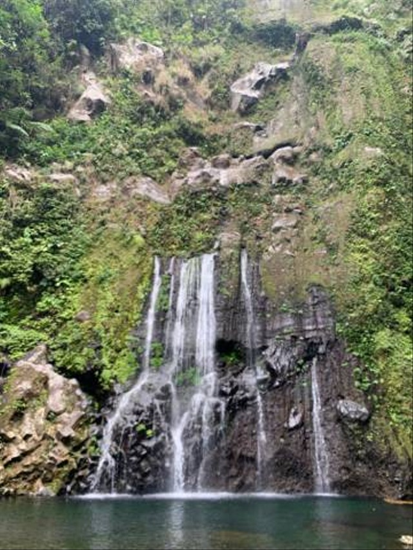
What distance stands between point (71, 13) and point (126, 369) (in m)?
20.3

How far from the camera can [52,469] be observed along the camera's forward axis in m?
13.7

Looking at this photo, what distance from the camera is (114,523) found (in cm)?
967

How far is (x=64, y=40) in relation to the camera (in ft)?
90.5

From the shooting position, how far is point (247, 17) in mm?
33469

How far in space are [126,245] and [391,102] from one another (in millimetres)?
13604

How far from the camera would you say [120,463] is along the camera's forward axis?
14.2 metres

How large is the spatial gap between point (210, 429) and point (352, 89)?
17294 mm

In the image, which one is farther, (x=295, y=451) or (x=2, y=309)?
(x=2, y=309)

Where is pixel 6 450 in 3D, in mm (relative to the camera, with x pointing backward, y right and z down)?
(-13859, -5023, 4400)

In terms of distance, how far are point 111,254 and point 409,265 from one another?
33.3ft

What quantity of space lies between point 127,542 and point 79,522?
1.91 m

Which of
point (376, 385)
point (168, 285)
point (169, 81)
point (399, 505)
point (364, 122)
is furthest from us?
point (169, 81)

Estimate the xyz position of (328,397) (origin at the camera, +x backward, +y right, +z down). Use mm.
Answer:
(-15461, 3420, 3429)

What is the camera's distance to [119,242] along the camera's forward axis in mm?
20219

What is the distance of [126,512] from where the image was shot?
10867mm

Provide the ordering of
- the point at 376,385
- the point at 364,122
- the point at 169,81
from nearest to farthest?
the point at 376,385
the point at 364,122
the point at 169,81

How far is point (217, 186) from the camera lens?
23.0 meters

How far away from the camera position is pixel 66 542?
812 cm

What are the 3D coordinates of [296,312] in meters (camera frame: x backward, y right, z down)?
(-17.50, 2.85, 1.18)

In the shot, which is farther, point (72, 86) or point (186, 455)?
point (72, 86)

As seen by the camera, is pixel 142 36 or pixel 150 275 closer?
pixel 150 275

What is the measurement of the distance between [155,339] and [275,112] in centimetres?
1510
